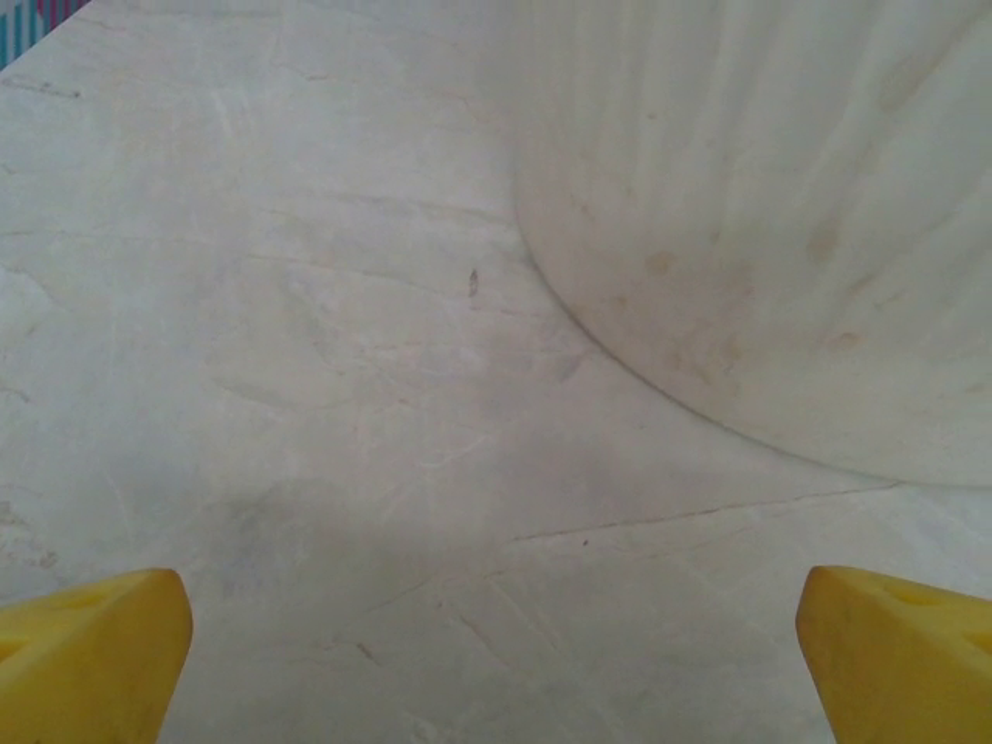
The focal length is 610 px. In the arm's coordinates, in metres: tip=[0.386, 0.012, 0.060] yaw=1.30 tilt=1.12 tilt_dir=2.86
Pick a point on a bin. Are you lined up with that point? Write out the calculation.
Bin: pixel (775, 233)
Where the gripper would land, going straight down: (484, 667)
Gap right in the image ≈ 0.049 m
Gap up in the image ≈ 0.055 m
Image right, in the arm's axes = (cos(yaw), sin(yaw)) = (cos(1.30), sin(1.30)) = (0.267, 0.964)
Image up, in the arm's axes = (-sin(yaw), cos(yaw)) = (-0.964, 0.267)
Move = gap right · image right + gap up · image up = 0.049 · (0.267, 0.964) + 0.055 · (-0.964, 0.267) = (-0.040, 0.062) m
Goal = tip + move = (0.386, 0.012) + (-0.040, 0.062) = (0.346, 0.074) m
Distance to move = √((-0.040)² + 0.062²) = 0.074 m
Lined up (within 0.02 m)? 0.074 ≥ 0.02, so no
